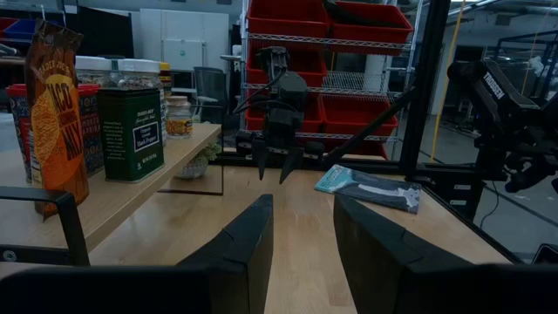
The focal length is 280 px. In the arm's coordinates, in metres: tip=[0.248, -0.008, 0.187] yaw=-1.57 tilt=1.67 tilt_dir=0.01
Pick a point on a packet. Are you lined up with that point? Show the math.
Packet: pixel (58, 174)
Spot straight below the gripper: below the image
Gap right in the image: about -0.160 m
Gap up in the image: about 0.078 m
Image right, in the arm's axes = (cos(yaw), sin(yaw)) = (cos(-1.57), sin(-1.57)) = (0.001, -1.000)
Image up, in the arm's axes = (-sin(yaw), cos(yaw)) = (1.000, 0.001)
Move = gap right * image right + gap up * image up = -0.160 * (0.001, -1.000) + 0.078 * (1.000, 0.001) = (0.078, 0.160) m
New position = tip + move = (0.248, -0.008) + (0.078, 0.160) = (0.326, 0.152) m
Length of the move = sqrt(0.078^2 + 0.160^2) = 0.178 m
Lined up (within 0.02 m)? 0.178 >= 0.02, so no
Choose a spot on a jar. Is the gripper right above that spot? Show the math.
Jar: pixel (179, 119)
Spot straight below the gripper: below the image
Gap right in the image: about -0.159 m
Gap up in the image: about 0.303 m
Image right, in the arm's axes = (cos(yaw), sin(yaw)) = (cos(-1.57), sin(-1.57)) = (0.001, -1.000)
Image up, in the arm's axes = (-sin(yaw), cos(yaw)) = (1.000, 0.001)
Move = gap right * image right + gap up * image up = -0.159 * (0.001, -1.000) + 0.303 * (1.000, 0.001) = (0.303, 0.159) m
New position = tip + move = (0.248, -0.008) + (0.303, 0.159) = (0.551, 0.151) m
Length of the move = sqrt(0.303^2 + 0.159^2) = 0.342 m
Lined up (within 0.02 m)? 0.342 >= 0.02, so no
